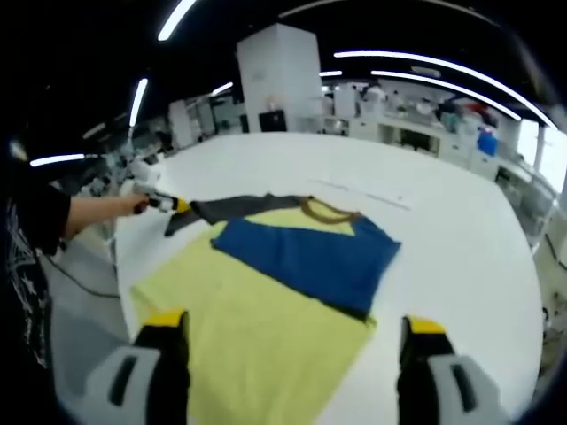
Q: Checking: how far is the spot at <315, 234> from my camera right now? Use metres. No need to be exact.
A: 0.33 m
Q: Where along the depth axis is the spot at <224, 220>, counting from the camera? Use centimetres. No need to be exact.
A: 40 cm
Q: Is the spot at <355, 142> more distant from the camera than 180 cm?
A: nope
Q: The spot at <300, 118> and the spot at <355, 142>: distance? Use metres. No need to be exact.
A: 1.81 m
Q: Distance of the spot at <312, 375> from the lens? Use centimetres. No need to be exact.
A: 15 cm
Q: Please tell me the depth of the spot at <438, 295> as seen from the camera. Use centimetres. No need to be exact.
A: 20 cm
